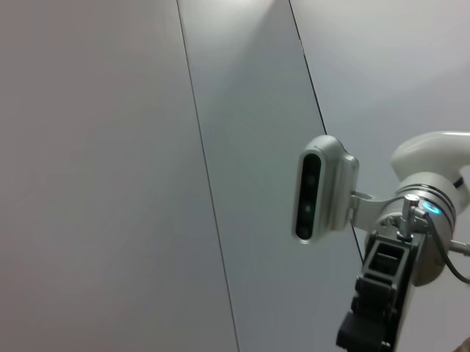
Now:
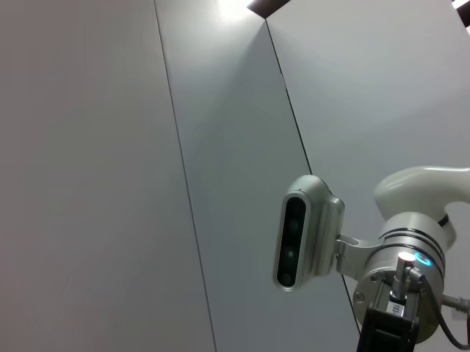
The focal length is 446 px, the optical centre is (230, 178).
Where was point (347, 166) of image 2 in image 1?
[365, 134]
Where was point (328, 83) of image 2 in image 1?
[348, 49]
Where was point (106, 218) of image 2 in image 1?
[126, 183]
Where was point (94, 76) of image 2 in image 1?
[111, 42]
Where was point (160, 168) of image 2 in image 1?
[177, 135]
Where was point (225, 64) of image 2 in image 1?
[243, 29]
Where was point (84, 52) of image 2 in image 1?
[101, 17]
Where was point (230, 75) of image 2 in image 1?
[247, 40]
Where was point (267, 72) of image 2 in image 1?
[285, 38]
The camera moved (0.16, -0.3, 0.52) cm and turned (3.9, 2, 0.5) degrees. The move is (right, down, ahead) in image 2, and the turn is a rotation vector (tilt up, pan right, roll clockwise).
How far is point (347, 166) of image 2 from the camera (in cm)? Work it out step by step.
Match in image 1: (365, 134)
Lens distortion: small
Without the rotation = (365, 134) rotated by (-3.9, -2, -0.5) degrees = (347, 164)
Disparity in y = 164 - 166 = -2 px, too small to triangulate
Estimated depth ≈ 94.8 cm
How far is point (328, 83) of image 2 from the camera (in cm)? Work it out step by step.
Match in image 1: (348, 49)
Lens distortion: small
Without the rotation = (348, 49) rotated by (-3.9, -2, -0.5) degrees = (329, 81)
Disparity in y = 81 - 83 = -2 px, too small to triangulate
Estimated depth ≈ 101.2 cm
